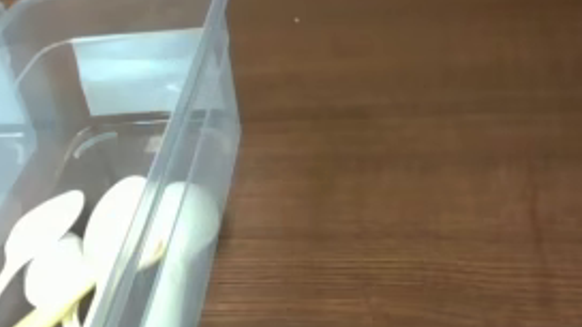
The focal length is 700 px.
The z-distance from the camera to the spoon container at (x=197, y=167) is 0.314 meters.
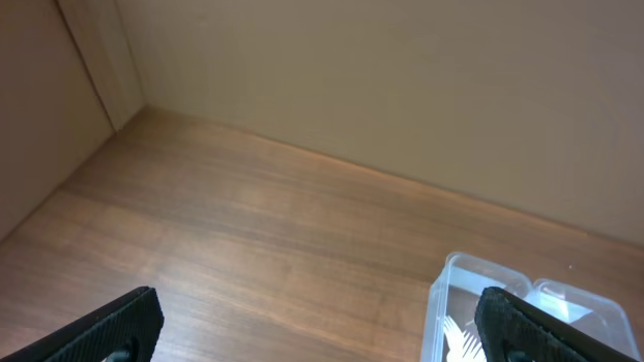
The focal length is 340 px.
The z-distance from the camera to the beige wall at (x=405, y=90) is 0.594 meters.
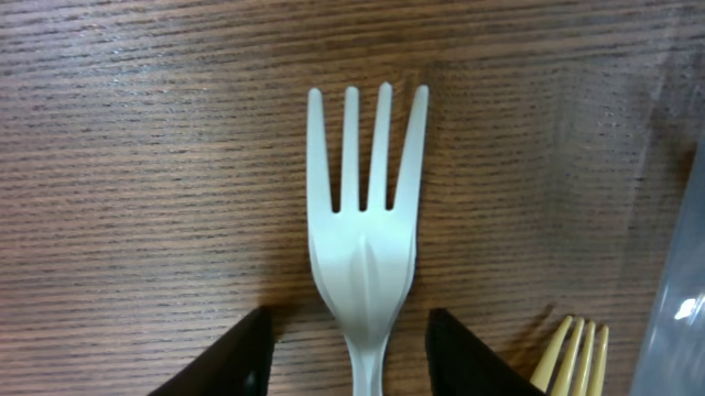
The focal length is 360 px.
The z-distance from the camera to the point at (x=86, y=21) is 0.073 meters.
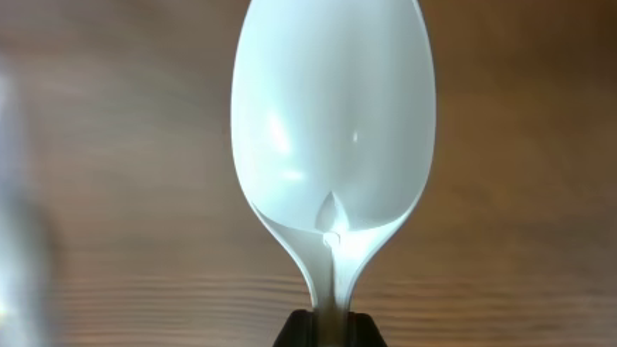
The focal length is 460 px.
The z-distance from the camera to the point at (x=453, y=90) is 0.141 meters.
